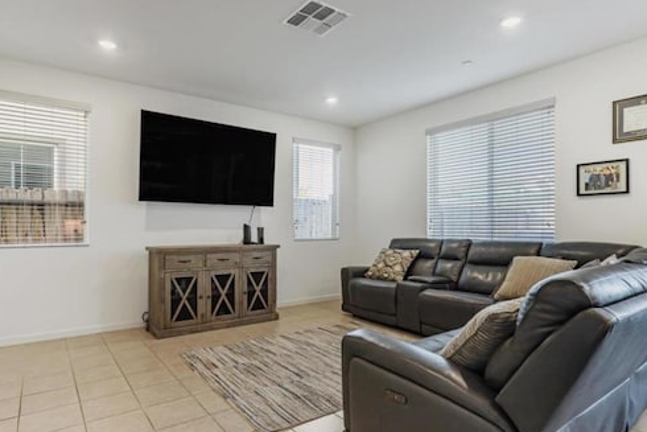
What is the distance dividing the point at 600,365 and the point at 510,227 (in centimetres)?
341

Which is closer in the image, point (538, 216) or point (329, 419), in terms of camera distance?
point (329, 419)

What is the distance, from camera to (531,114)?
13.8 ft

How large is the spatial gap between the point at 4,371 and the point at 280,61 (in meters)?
3.54

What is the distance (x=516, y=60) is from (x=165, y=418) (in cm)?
421

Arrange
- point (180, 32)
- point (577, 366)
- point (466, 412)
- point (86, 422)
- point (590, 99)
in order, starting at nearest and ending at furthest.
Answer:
point (577, 366) → point (466, 412) → point (86, 422) → point (180, 32) → point (590, 99)

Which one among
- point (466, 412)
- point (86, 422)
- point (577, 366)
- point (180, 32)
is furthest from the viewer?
point (180, 32)

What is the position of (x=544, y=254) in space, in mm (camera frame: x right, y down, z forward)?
(2060, 370, 3684)

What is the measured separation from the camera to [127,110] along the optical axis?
409 cm

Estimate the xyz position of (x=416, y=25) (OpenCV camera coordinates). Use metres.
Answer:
(0.72, -1.49, 3.12)

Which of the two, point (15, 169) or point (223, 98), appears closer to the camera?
point (15, 169)

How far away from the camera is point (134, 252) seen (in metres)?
4.07

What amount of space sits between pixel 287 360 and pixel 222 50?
9.21 feet

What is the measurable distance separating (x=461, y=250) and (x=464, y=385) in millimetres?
3216

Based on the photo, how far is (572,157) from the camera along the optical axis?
3.86 metres

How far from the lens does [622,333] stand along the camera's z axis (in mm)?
1162

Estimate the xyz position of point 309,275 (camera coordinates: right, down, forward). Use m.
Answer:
(-0.23, 0.90, 5.59)

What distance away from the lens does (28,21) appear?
2835 millimetres

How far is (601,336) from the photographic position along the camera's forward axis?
105cm

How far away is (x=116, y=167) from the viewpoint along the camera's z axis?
157 inches

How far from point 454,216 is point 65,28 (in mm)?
4424

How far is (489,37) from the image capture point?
11.0 ft

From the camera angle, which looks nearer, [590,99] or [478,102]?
[590,99]
